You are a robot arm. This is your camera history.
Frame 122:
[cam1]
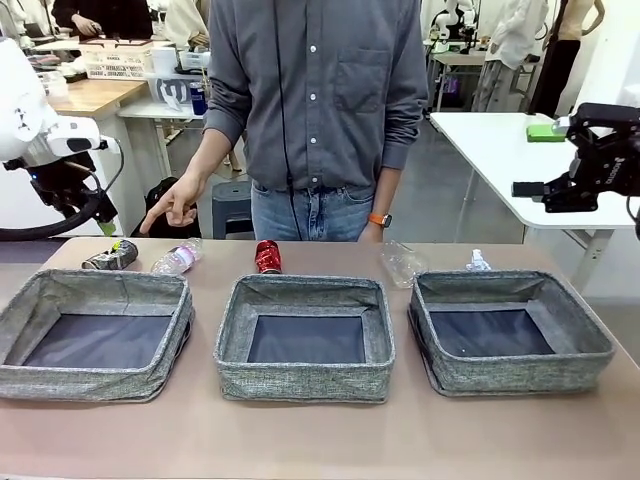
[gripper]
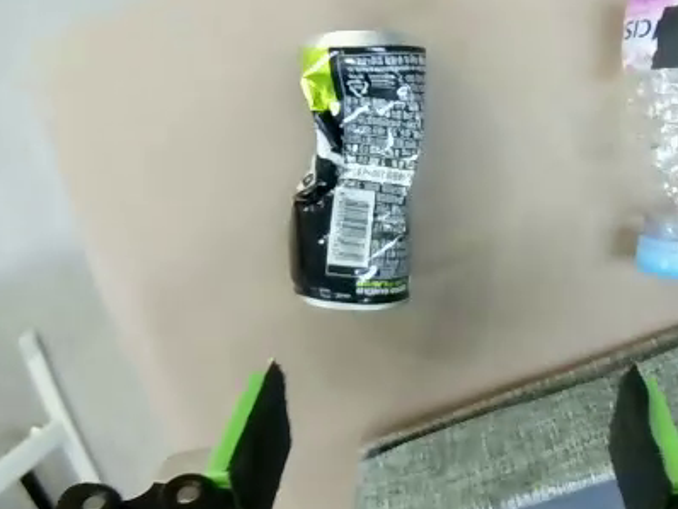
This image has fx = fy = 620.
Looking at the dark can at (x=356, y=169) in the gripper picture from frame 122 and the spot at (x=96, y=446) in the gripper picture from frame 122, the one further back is the spot at (x=96, y=446) in the gripper picture from frame 122.
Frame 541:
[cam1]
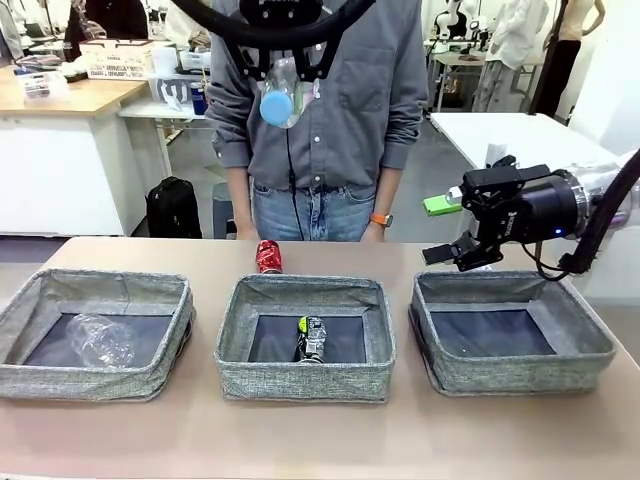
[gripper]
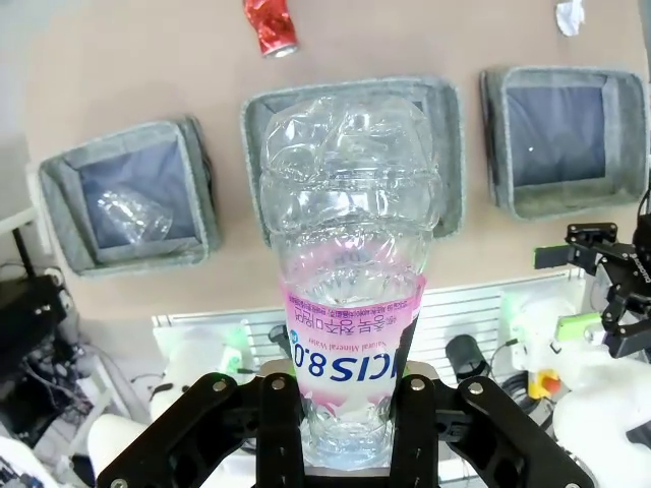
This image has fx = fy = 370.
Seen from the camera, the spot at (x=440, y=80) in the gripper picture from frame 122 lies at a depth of 0.266 metres.
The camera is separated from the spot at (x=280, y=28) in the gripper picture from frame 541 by 0.438 metres.
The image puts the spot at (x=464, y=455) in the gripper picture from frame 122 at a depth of 0.250 metres.
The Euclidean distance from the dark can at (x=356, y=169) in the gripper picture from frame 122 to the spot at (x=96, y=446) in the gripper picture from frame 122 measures 1.424 metres.
